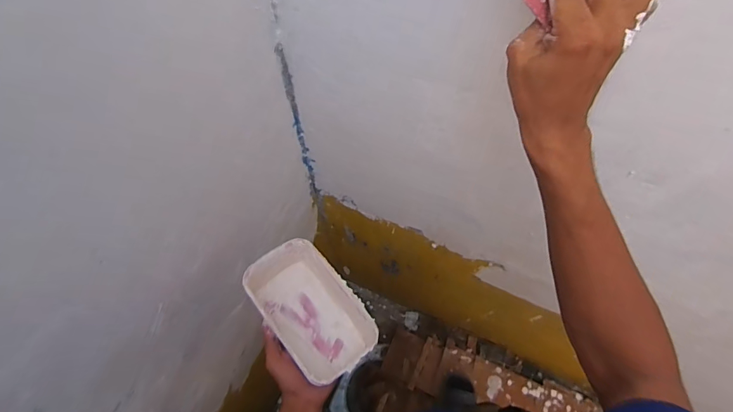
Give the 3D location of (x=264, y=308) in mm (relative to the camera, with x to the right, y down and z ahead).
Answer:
(-150, 150, 600)

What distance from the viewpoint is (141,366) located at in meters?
0.56

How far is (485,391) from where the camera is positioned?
143.3 cm

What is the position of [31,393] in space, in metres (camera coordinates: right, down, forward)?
(-0.314, 0.176, 0.384)

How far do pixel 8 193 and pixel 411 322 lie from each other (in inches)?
54.58

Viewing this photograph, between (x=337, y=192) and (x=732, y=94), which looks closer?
(x=732, y=94)

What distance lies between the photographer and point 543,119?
30.6 cm

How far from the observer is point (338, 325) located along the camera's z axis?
60.2cm

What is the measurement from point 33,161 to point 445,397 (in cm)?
141.8

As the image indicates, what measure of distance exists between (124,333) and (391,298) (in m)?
1.20

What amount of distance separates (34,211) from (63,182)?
3.1 centimetres

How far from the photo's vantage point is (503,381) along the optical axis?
1451 mm

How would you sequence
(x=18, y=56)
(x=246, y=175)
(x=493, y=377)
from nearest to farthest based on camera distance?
(x=18, y=56) < (x=246, y=175) < (x=493, y=377)

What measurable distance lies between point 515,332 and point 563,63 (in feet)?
4.41

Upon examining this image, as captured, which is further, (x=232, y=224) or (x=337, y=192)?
(x=337, y=192)

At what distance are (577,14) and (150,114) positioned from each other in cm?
37.0

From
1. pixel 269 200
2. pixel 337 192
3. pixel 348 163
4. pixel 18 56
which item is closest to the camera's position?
pixel 18 56

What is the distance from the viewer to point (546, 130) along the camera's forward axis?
31.1cm

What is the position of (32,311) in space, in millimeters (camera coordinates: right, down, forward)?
(-290, 92, 355)

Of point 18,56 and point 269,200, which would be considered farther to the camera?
point 269,200

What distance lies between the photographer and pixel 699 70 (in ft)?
1.21

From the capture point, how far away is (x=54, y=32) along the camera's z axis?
0.29 meters

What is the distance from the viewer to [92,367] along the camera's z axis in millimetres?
449
